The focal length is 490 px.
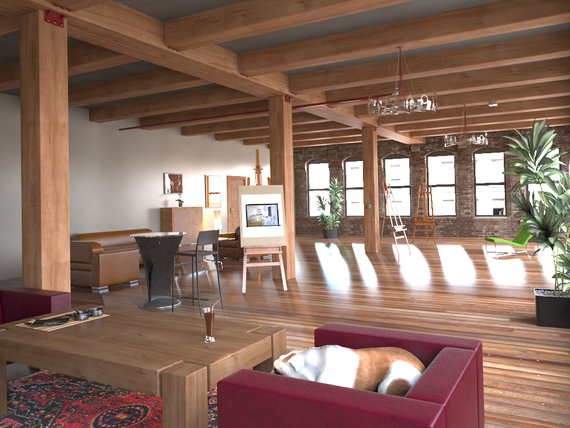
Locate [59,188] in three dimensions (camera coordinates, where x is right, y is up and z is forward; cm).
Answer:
(-208, 3, 455)

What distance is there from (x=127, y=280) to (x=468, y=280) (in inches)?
216

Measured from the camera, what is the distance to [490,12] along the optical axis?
529 cm

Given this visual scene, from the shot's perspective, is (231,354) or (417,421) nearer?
(417,421)

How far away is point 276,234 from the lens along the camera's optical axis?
24.4ft

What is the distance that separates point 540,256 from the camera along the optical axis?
1070 cm

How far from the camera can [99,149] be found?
35.6 ft

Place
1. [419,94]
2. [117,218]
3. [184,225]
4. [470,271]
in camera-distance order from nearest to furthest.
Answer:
1. [419,94]
2. [470,271]
3. [117,218]
4. [184,225]

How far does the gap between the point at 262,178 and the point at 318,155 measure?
263cm

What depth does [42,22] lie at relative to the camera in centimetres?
444

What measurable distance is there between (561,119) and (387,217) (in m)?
6.17

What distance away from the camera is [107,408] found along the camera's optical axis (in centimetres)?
314

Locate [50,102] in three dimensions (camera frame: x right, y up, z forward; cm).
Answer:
(-214, 80, 449)

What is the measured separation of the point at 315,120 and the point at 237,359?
908 centimetres

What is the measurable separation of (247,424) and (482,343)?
3.21 metres

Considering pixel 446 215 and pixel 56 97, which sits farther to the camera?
pixel 446 215

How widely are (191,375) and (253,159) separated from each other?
46.4 feet

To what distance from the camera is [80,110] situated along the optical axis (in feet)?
34.3

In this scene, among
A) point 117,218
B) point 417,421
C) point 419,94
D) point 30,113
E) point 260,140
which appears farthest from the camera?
point 260,140

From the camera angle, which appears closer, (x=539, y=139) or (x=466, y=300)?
(x=539, y=139)

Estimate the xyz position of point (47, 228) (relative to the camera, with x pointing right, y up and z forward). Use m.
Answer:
(-2.14, -0.33, 4.44)

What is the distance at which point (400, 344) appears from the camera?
8.26 ft

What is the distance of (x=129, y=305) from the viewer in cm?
641
